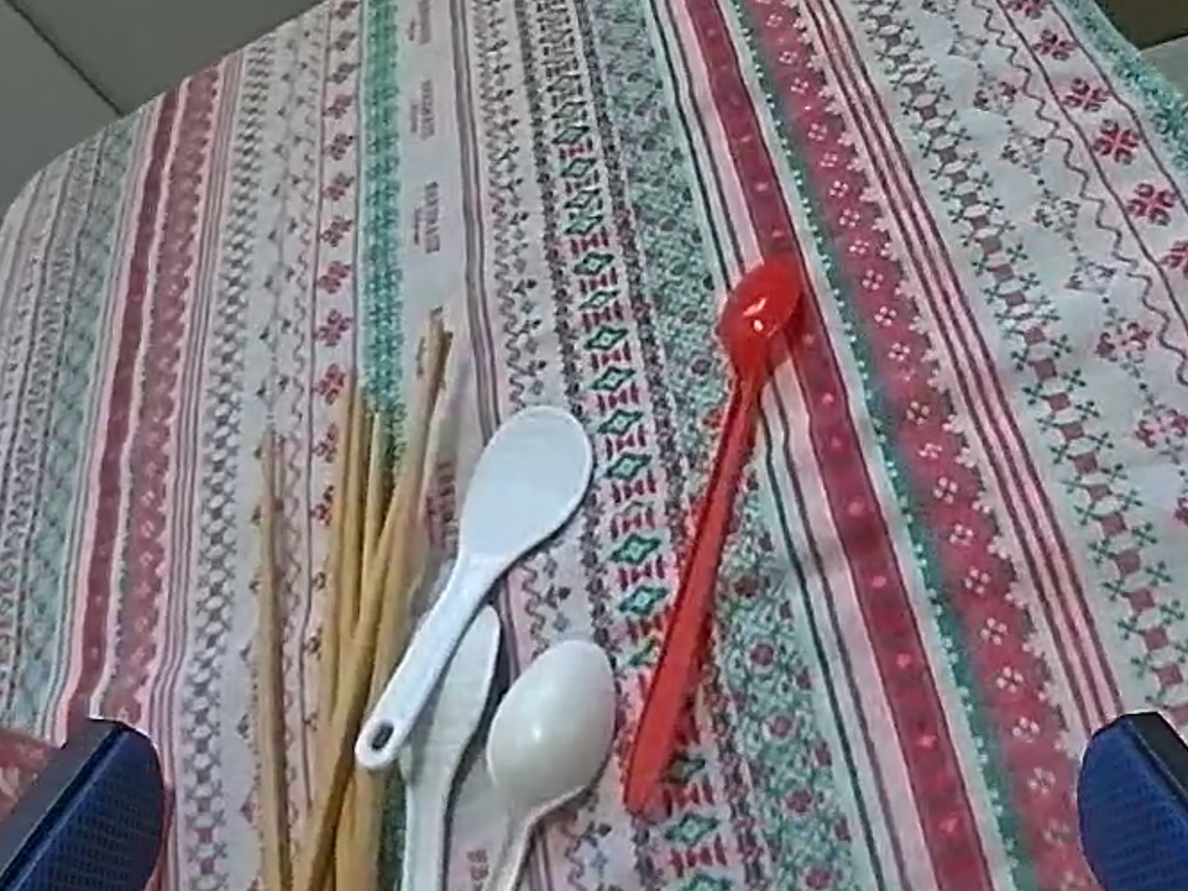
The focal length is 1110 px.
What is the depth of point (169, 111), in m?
0.627
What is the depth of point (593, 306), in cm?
42.2
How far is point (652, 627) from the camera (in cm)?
34.5
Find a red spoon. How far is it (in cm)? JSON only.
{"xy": [763, 305], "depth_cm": 38.5}
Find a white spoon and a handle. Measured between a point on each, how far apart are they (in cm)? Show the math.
White spoon: at (553, 732), depth ~ 33.2 cm
Handle: at (684, 643), depth ~ 33.4 cm
Difference in the image plane ~ 4.9 cm
Depth difference = 33.4 - 33.2 = 0.2 cm
Distance = sqrt(difference in the image plane**2 + depth difference**2) = sqrt(4.9**2 + 0.2**2) = 4.9 cm
